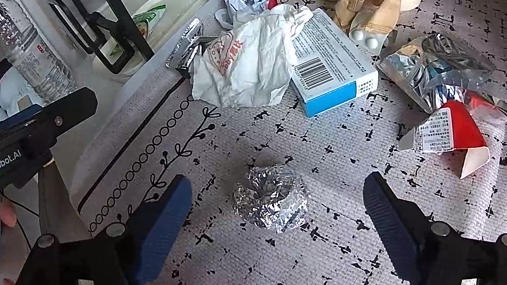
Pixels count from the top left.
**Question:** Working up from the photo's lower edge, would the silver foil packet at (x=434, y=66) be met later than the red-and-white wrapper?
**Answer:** yes

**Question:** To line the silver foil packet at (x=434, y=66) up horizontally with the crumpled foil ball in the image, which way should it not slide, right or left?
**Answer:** right

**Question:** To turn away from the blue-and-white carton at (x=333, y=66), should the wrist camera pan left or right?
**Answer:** left

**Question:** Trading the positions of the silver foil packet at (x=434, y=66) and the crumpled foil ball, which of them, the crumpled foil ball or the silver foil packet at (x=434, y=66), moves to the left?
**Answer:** the silver foil packet

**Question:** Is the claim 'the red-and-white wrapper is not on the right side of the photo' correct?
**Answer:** no

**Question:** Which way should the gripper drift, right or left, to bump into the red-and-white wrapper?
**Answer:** right

